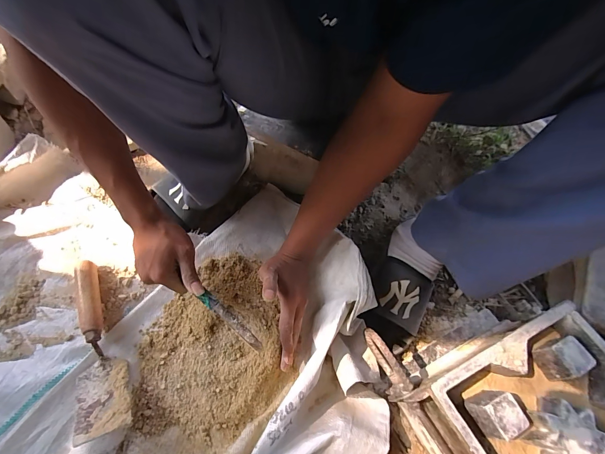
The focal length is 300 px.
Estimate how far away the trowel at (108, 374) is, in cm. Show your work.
Opposite edges: (91, 261), (89, 441)
Real size ~ 26.2 cm
Apparent size = sqrt((91 - 89)**2 + (441 - 261)**2) = 180 px
Distance from the camera = focal length * real size / apparent size = 300 * 26.2 / 180 = 43.7 cm
